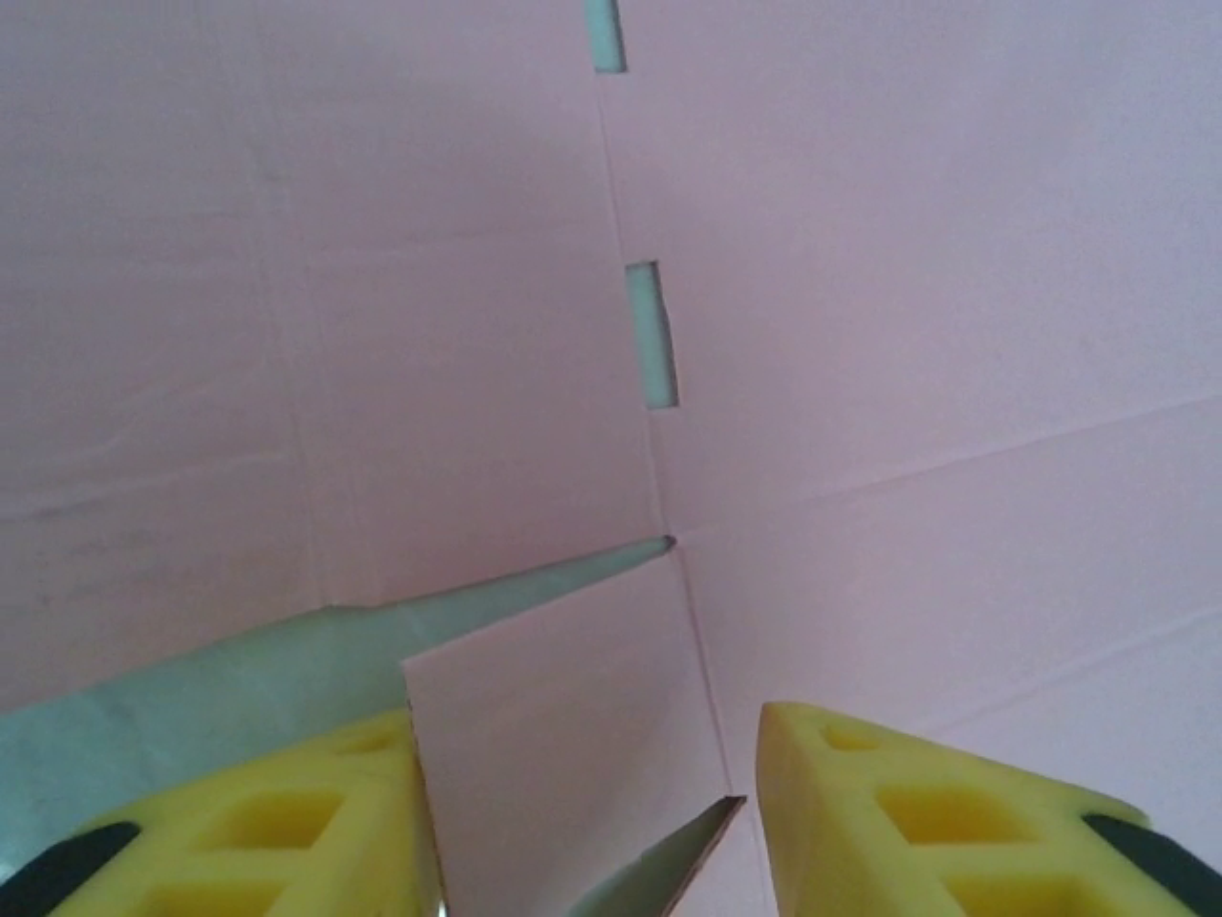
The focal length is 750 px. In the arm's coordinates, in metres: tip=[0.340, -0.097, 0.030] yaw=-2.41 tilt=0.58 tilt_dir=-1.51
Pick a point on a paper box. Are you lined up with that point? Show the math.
Paper box: pixel (860, 287)
Spot straight below the gripper: (567, 708)
Offset right in the image ≈ 0.046 m
Offset up in the image ≈ 0.062 m
Image right, in the arm's axes = (cos(yaw), sin(yaw)) = (cos(-2.41), sin(-2.41)) = (-0.744, -0.668)
Image up, in the arm's axes = (-sin(yaw), cos(yaw)) = (0.668, -0.744)
Move = offset right · image right + offset up · image up = 0.046 · (-0.744, -0.668) + 0.062 · (0.668, -0.744) = (0.007, -0.077) m
Target = tip + move = (0.340, -0.097) + (0.007, -0.077) = (0.347, -0.174) m
Length of the move = √(0.007² + (-0.077)²) = 0.077 m
Lined up (within 0.02 m)? 0.077 ≥ 0.02, so no
